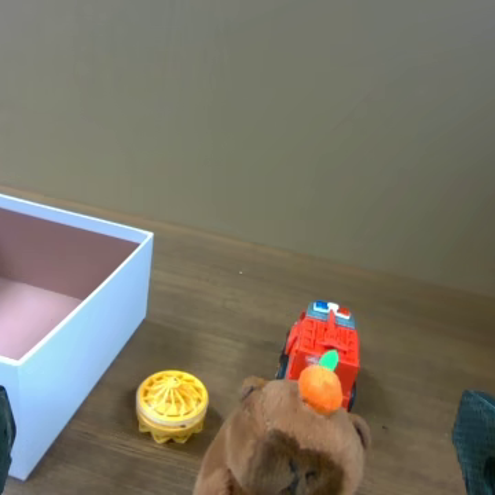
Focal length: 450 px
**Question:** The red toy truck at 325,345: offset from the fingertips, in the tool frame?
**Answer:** right by 0.063 metres, down by 0.133 metres and forward by 0.199 metres

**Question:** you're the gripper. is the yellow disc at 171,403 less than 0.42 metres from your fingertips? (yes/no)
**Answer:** yes

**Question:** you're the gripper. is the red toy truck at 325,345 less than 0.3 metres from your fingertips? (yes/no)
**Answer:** yes

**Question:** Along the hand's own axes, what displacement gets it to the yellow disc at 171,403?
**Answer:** left by 0.048 metres, down by 0.159 metres and forward by 0.166 metres

